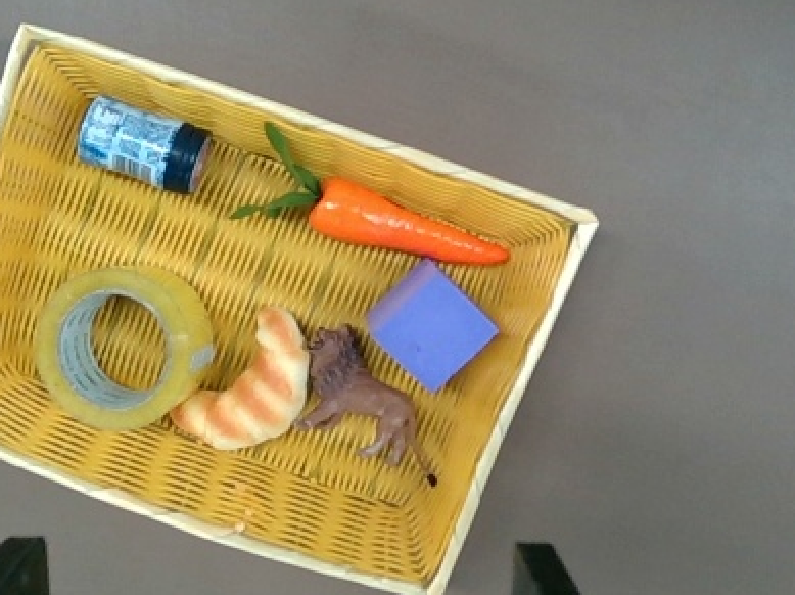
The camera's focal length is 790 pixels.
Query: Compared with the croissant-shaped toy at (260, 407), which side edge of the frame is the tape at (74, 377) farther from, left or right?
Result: right
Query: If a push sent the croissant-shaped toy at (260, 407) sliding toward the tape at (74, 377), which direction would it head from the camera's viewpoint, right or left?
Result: left
